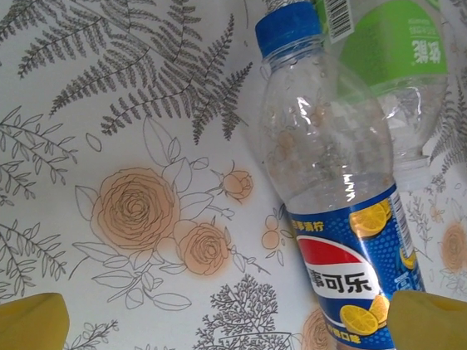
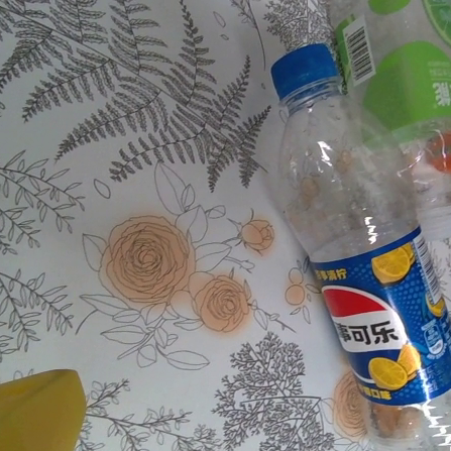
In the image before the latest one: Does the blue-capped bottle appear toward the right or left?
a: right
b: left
a: right
